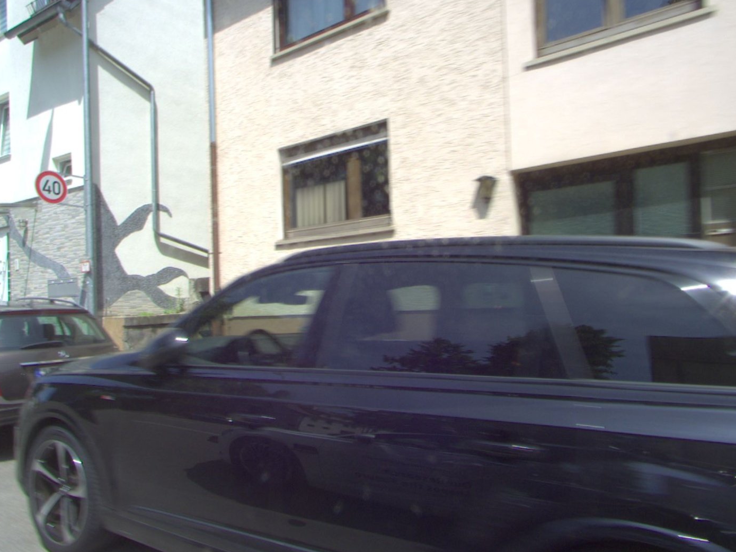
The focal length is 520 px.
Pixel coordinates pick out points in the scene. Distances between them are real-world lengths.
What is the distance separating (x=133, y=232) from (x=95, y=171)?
4.59ft

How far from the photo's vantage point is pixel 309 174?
33.2 ft

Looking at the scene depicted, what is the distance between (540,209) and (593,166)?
90 centimetres

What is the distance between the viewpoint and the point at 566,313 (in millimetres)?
1812

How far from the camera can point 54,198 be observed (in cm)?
934

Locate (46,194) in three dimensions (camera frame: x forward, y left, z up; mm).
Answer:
(9213, 5851, 1422)

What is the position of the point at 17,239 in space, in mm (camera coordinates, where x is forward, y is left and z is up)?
(11818, 8209, 835)

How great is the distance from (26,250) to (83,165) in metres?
2.78

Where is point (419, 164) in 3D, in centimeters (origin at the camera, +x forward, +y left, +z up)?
(648, -62, 132)

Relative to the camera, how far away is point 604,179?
5.48 m

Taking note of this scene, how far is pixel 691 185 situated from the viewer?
5.04m

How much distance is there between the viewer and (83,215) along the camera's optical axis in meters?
10.4

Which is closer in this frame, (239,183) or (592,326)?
(592,326)

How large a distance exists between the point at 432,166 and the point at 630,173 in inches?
83.3

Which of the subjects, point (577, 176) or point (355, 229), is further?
point (355, 229)

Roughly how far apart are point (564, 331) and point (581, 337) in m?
0.06

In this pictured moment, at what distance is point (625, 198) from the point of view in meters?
5.37

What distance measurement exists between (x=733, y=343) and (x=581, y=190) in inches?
172

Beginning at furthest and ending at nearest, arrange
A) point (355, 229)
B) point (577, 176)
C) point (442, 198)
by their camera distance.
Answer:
point (355, 229) > point (442, 198) > point (577, 176)

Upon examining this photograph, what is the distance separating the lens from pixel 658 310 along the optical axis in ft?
5.62

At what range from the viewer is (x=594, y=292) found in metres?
1.84

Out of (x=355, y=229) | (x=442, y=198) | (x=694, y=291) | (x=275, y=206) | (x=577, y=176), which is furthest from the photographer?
(x=275, y=206)
